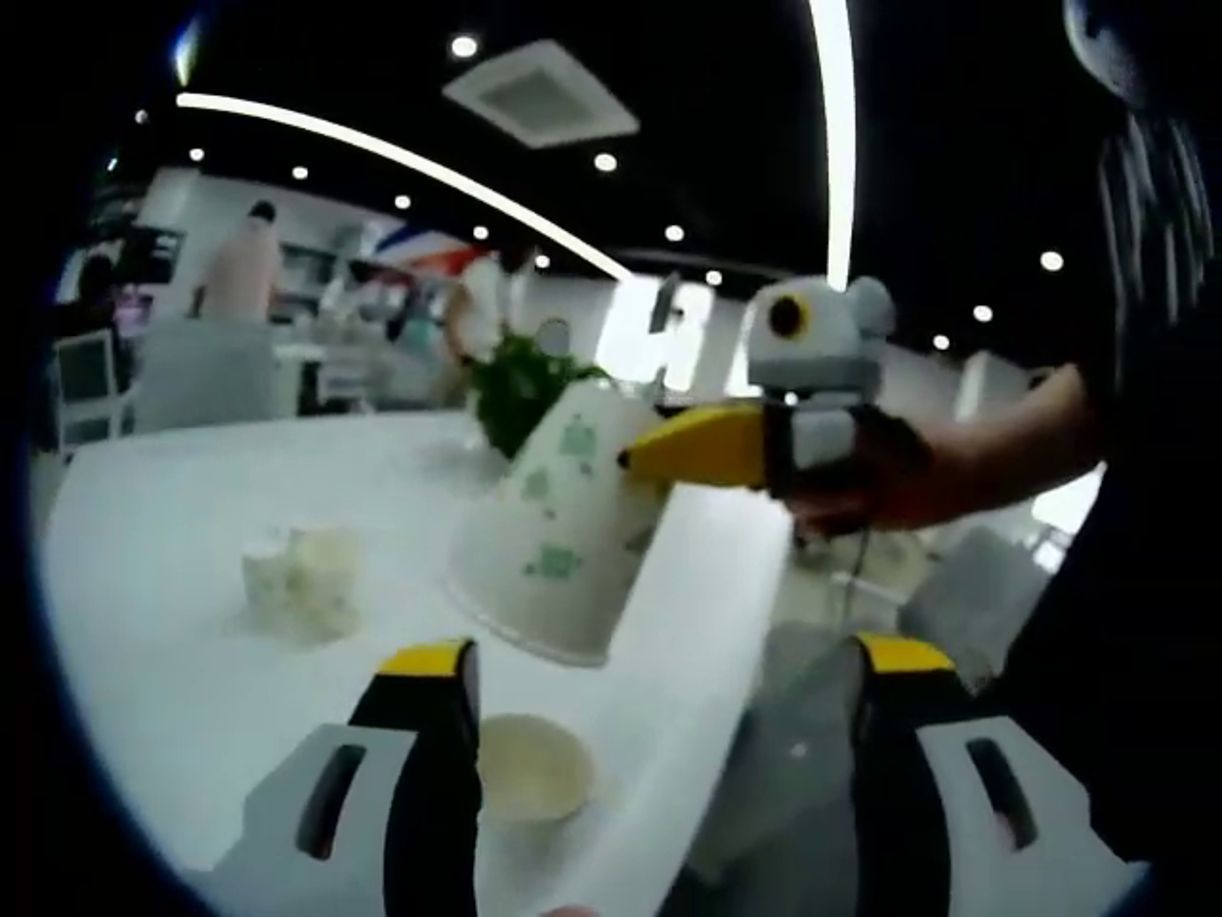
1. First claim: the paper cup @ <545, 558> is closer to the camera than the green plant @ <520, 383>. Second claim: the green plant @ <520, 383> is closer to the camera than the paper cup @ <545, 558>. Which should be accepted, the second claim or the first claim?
the first claim
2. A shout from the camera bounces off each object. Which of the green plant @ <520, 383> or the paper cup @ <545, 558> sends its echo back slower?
the green plant
